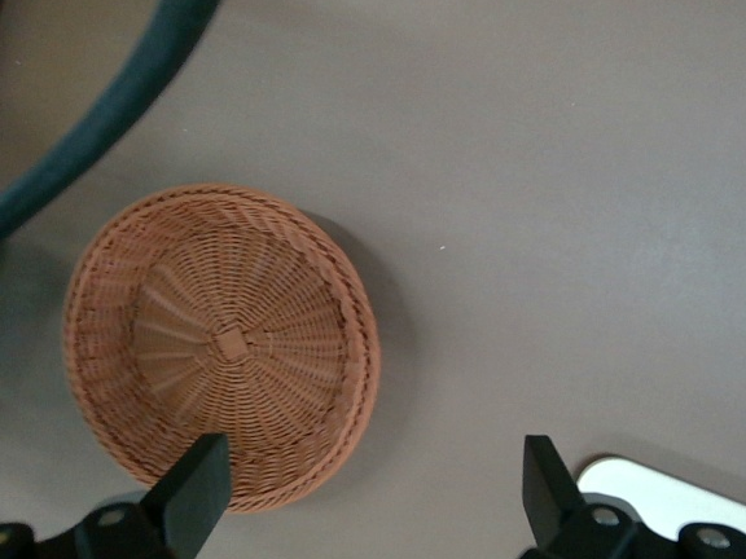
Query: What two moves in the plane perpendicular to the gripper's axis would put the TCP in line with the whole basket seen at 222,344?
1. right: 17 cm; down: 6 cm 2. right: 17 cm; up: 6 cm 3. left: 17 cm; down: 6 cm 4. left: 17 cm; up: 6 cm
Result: 3
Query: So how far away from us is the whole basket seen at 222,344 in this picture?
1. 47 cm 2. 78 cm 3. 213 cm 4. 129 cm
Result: 1
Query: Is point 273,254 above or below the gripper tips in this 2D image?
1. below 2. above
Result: 2
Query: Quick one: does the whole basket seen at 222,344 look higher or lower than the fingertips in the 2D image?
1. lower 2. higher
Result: 2
